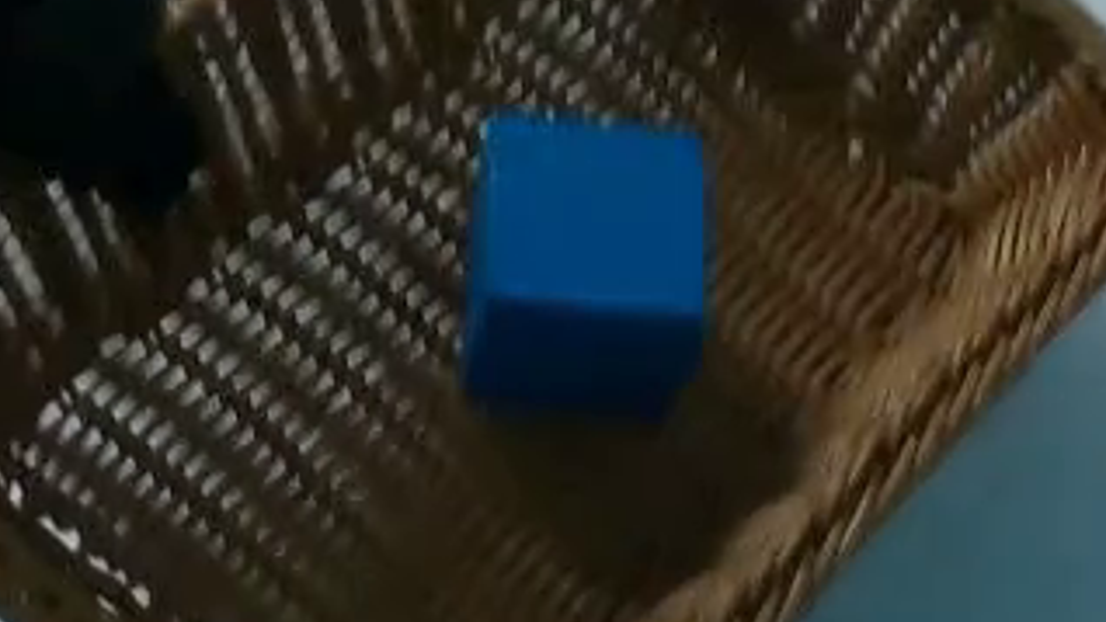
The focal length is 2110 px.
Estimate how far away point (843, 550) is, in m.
0.447
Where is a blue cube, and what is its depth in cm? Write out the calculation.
Position in the image: (589, 258)
Edge pixels: (578, 413), (597, 118)
Span in pixels = sqrt((597 - 578)^2 + (413 - 118)^2) = 296 px
Physical span ≈ 7.4 cm
Depth = focal length * physical span / span in pixels = 2110 * 7.4 / 296 = 52.8 cm
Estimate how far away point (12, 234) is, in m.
0.506
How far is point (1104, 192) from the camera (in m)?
0.500
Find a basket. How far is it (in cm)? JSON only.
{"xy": [1100, 119], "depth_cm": 52.1}
